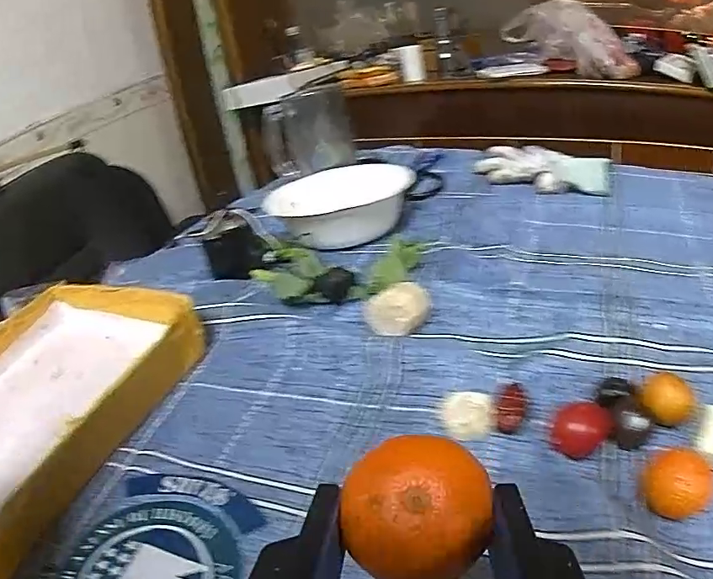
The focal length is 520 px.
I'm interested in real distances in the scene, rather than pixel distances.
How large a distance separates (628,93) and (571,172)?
38.5cm

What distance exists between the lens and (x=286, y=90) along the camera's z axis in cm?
111.3

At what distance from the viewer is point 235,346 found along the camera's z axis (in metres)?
0.395

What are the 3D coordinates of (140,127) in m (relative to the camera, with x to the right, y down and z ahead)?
(-0.703, -0.541, 1.527)

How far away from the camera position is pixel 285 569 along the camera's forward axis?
7.7 centimetres

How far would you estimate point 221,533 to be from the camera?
9.45 inches

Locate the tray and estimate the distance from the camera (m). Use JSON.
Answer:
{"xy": [24, 396], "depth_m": 0.388}

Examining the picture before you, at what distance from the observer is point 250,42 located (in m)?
1.229

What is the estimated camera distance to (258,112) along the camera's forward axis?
1.250 m

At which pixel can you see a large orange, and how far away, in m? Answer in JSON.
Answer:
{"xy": [417, 512], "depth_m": 0.092}

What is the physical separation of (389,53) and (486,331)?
100.9 centimetres

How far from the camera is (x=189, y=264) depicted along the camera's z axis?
555mm

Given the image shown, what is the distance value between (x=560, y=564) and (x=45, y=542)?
30.6 centimetres

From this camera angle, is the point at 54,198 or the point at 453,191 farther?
the point at 54,198

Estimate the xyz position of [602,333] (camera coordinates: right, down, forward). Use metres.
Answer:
(0.160, 0.026, 0.312)

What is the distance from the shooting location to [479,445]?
25.9 centimetres

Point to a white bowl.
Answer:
[340,204]

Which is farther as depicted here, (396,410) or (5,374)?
(5,374)

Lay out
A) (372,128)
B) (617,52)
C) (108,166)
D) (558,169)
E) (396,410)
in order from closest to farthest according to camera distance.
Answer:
(396,410) < (558,169) < (617,52) < (372,128) < (108,166)

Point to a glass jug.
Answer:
[308, 129]

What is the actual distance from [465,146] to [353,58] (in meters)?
0.458
